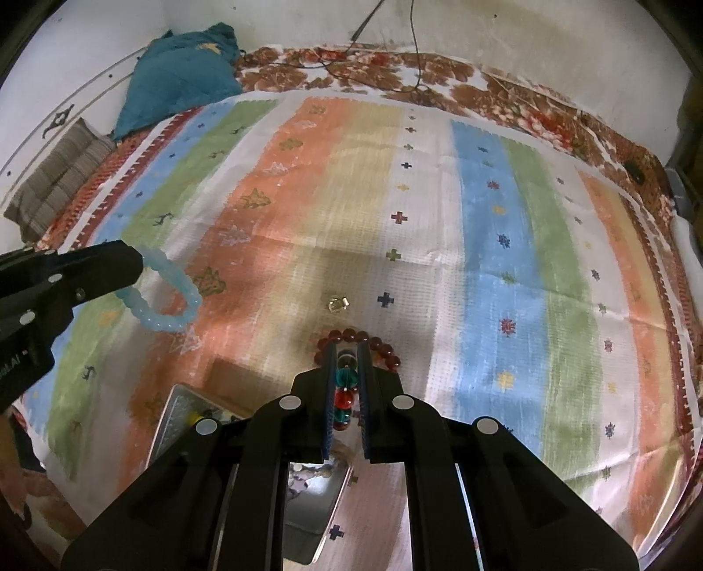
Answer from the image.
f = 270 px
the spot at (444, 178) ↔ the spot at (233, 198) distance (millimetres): 303
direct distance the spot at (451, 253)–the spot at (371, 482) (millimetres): 249
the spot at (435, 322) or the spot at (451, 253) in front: spot at (435, 322)
